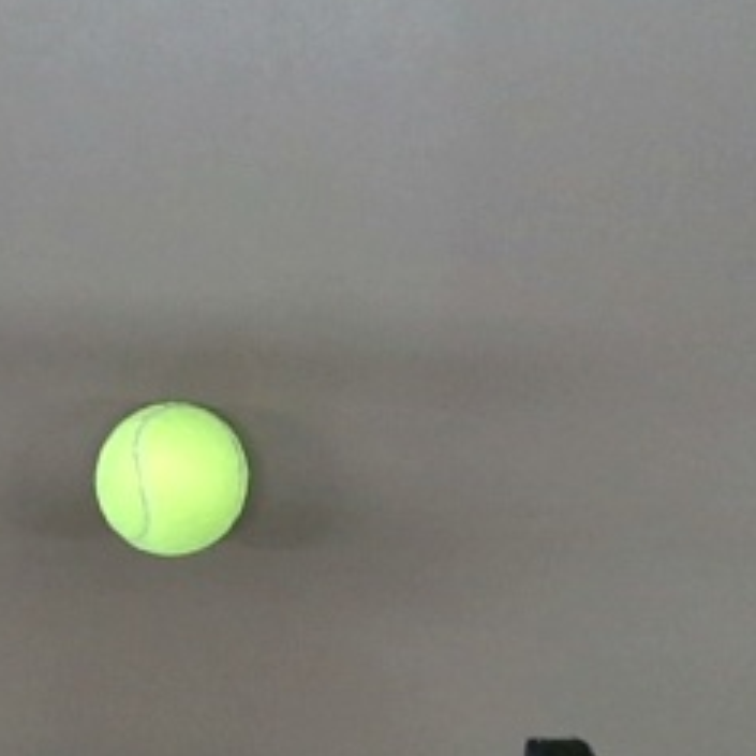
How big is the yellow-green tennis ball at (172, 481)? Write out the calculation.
True size ≈ 6.2 cm
Opposite edges: (172, 403), (172, 554)
Size in the image = 554 − 403 = 151 px
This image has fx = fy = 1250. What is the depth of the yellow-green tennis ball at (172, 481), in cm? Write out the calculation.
Depth = focal length × true size / size in the image = 1250 × 6.2 / 151 = 51.3 cm
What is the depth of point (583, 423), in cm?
57.0
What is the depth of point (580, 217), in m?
0.552
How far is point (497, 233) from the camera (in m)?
0.554
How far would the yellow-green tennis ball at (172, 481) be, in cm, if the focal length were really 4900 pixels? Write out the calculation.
Depth = focal length × true size / size in the image = 4900 × 6.2 / 151 = 201.2 cm
